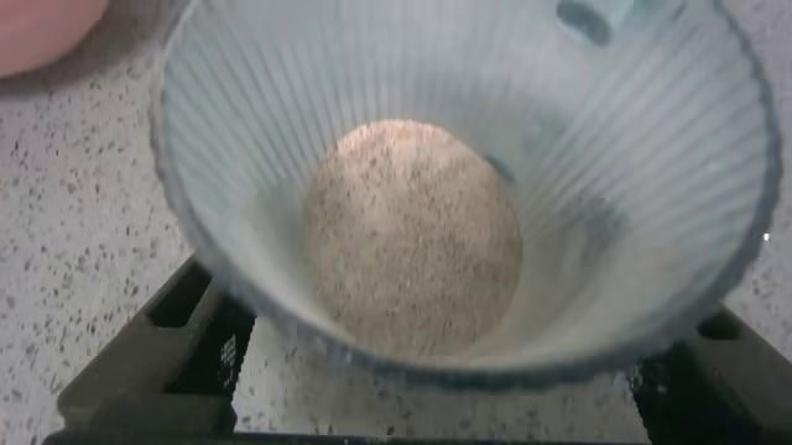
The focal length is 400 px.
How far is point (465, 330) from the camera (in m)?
0.145
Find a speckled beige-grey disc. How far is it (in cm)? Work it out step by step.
Position in the image: (413, 241)
Edges: (306, 239), (520, 239)
Size in pixels = 520 - 306 = 214 px
Physical size: about 8.3 cm
Depth = focal length * physical size / size in pixels = 400 * 8.3 / 214 = 15.5 cm
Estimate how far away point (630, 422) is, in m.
0.136
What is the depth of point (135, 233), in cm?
15.7
